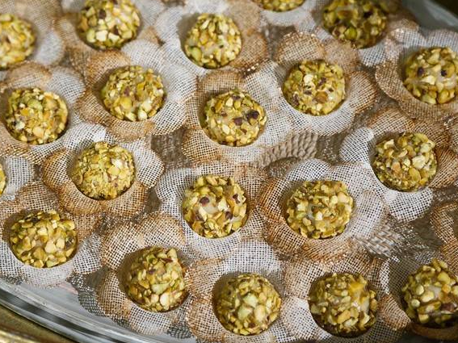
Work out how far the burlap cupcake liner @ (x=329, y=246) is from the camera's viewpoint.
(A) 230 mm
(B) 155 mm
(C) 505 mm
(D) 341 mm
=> (C)
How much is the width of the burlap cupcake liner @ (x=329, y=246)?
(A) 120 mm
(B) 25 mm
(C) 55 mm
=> (C)
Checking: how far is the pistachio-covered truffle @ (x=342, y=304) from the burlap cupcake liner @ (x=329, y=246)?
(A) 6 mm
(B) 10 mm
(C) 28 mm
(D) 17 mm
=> (C)
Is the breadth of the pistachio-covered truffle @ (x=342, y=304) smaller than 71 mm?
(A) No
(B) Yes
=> (B)
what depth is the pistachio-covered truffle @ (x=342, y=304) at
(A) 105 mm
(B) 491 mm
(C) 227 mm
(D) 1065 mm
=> (B)
